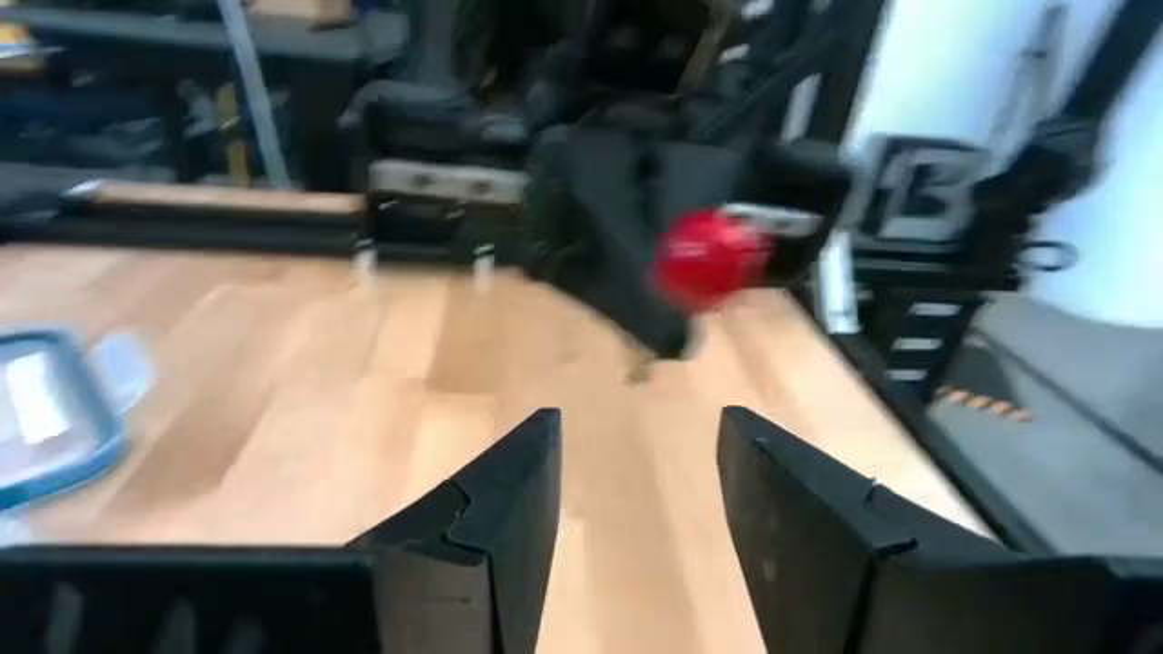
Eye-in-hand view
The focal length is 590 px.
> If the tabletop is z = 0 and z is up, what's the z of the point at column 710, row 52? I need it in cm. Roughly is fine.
23
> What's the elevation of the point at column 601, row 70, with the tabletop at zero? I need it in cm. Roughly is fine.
22
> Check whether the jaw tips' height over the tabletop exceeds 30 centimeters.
nope
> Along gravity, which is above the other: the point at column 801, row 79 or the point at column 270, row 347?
point at column 801, row 79
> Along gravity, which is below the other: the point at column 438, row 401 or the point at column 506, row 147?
point at column 438, row 401
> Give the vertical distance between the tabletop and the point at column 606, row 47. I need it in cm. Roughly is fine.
23
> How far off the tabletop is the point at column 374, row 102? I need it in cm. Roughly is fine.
21
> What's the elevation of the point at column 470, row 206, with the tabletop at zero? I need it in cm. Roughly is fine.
17
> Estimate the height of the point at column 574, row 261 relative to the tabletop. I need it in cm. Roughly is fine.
16
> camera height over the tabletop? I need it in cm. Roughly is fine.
24
